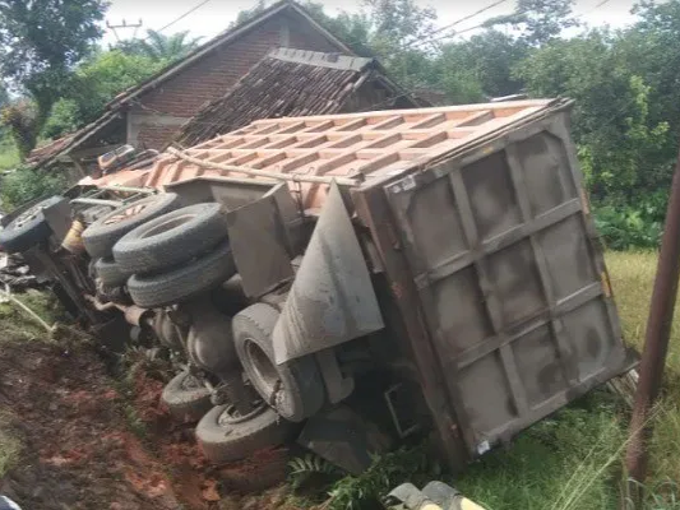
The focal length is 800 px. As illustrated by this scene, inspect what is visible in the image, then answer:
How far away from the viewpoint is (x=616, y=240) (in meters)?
16.6

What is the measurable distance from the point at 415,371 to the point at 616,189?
14.7 metres

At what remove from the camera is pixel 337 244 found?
4.43 meters

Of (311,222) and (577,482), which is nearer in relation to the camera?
(577,482)

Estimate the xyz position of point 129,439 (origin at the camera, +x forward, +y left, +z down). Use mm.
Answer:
(6470, 1722, 1509)

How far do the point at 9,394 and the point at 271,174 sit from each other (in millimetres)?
3247

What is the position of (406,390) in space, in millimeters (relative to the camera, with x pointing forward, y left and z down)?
(5021, -414, 851)

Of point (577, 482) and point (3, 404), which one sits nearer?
point (577, 482)

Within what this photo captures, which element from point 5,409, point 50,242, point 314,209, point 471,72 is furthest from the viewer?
point 471,72

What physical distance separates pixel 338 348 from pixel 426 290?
690 mm

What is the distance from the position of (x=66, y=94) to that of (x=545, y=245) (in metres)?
22.2

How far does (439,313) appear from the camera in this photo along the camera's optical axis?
4.74 metres

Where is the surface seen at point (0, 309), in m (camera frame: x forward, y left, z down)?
(9.26, 4.00, 0.64)

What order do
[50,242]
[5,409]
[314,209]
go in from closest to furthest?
[314,209] < [5,409] < [50,242]

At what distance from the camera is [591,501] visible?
13.8 feet

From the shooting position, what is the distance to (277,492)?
5.42 meters

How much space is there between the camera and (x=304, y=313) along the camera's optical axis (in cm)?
437

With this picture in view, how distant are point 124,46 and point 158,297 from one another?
33526mm

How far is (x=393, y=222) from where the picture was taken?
4.58 metres

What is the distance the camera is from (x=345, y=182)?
4.75 metres

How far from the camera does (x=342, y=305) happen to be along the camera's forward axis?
4.37 m

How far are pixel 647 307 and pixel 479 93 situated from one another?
20449 mm

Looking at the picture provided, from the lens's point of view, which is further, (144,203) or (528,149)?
(144,203)
